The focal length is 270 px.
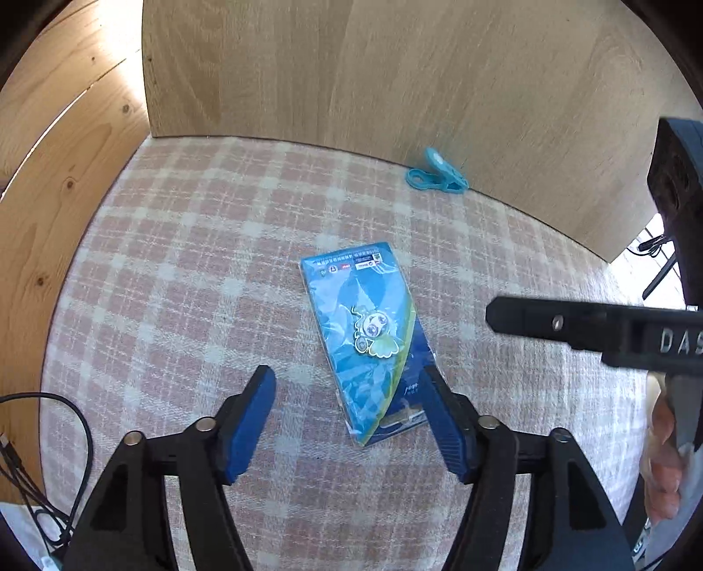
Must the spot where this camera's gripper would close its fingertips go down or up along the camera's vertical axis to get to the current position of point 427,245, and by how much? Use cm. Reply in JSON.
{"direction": "up", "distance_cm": 6.2}

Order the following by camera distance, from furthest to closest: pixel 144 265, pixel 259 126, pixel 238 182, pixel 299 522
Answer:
pixel 259 126
pixel 238 182
pixel 144 265
pixel 299 522

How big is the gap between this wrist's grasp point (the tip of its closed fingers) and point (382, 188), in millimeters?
99

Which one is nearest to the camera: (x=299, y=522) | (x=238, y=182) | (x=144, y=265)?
(x=299, y=522)

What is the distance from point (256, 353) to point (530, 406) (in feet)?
0.47

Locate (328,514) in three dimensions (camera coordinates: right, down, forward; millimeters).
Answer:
(-8, 89, 84)

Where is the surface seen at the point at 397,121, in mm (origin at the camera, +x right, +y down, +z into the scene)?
(32, -114, 146)

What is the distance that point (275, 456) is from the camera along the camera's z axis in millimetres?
89

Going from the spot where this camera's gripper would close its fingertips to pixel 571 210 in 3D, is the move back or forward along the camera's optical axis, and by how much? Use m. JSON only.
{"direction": "forward", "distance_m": 0.037}

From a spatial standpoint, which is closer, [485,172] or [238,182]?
[238,182]

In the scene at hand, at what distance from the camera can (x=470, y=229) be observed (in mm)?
144

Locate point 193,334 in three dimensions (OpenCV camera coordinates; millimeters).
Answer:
(-65, 16, 99)

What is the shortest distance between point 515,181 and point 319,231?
0.16 meters

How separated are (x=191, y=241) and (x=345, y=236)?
76mm

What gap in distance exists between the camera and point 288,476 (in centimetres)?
8.7

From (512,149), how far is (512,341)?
0.13m

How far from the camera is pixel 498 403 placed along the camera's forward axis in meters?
0.11

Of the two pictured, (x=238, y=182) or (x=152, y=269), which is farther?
(x=238, y=182)

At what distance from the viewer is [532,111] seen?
0.11 metres

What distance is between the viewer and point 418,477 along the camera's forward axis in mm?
95

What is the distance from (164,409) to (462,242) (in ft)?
0.56

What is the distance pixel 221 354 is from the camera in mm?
99

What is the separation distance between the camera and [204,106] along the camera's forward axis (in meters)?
0.14

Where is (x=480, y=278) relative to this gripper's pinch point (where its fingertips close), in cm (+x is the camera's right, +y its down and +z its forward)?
(7.2, -4.5, 0.3)

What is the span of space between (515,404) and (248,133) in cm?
23.7

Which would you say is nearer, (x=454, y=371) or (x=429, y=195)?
(x=454, y=371)

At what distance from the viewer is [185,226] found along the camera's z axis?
0.376 feet
